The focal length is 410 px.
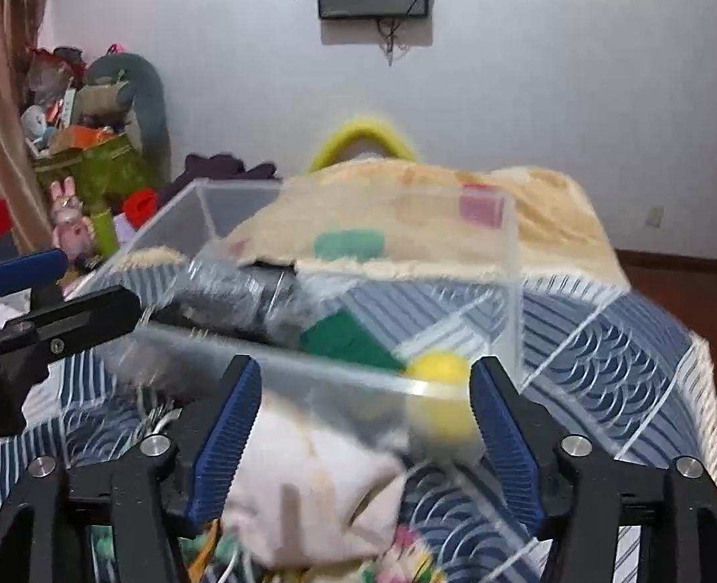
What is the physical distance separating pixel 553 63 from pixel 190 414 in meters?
1.591

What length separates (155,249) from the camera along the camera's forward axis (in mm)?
281

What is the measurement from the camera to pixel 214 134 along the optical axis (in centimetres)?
162.1

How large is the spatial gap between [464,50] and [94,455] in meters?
1.528

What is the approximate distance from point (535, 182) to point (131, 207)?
1087mm

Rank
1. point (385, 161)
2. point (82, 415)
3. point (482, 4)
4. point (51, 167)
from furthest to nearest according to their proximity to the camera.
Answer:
1. point (51, 167)
2. point (482, 4)
3. point (385, 161)
4. point (82, 415)

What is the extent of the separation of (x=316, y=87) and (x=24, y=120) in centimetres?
139.0

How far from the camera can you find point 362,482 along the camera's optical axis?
6.16 inches

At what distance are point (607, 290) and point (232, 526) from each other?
0.912 feet

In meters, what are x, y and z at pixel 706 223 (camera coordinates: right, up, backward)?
(1.619, 0.287, -1.380)

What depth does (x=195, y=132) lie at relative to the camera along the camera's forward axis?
162.6 centimetres

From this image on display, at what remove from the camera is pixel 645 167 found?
1335 millimetres

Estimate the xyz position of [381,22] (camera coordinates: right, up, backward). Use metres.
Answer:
(0.082, 0.962, -1.252)

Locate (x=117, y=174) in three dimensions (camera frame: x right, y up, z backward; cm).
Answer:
(-98.4, 46.1, -141.7)

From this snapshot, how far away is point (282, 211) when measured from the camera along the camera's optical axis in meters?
0.316

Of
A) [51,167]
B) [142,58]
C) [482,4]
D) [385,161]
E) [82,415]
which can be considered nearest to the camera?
[82,415]

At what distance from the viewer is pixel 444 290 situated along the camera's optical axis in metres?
0.298

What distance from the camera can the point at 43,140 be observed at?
4.250 feet

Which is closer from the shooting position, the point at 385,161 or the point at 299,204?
the point at 299,204

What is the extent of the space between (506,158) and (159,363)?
5.006 ft

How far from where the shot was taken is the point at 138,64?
1.385 m

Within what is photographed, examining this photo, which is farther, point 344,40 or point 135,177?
point 135,177

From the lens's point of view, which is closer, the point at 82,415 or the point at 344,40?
the point at 82,415
